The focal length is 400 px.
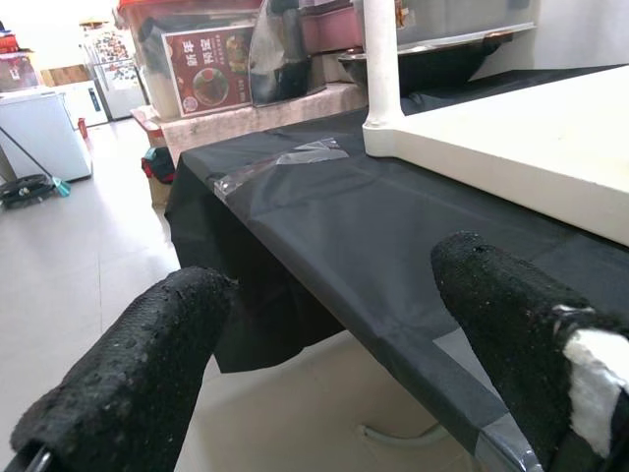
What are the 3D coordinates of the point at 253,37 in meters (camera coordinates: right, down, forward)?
(-0.169, -0.485, 0.983)

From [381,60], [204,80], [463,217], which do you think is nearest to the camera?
[463,217]

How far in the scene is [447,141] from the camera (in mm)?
392

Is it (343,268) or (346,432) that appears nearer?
(343,268)

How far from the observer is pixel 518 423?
0.08 m

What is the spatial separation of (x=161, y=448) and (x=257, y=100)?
1.03 meters

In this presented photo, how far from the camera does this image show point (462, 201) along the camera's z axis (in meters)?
0.34

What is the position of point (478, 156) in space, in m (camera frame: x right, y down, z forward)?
(0.137, -0.069, 0.353)

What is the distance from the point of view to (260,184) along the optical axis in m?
0.45

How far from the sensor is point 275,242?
1.098ft

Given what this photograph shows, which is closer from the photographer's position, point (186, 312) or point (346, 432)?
point (186, 312)

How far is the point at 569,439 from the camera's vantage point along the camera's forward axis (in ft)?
0.21

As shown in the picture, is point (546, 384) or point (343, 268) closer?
point (546, 384)

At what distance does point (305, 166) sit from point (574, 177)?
0.28 metres

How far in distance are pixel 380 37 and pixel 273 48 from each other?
65.5 centimetres

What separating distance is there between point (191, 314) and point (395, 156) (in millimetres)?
419

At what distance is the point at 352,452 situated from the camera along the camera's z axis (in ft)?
2.79

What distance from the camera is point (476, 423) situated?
159mm

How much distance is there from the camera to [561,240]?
0.875ft

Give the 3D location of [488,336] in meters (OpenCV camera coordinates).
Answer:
(0.034, 0.021, 0.082)

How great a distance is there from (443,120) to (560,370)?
0.44 meters

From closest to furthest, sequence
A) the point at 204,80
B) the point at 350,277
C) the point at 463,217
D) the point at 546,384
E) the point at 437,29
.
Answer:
the point at 546,384 → the point at 350,277 → the point at 463,217 → the point at 437,29 → the point at 204,80

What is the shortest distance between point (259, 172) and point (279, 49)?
68.3 cm
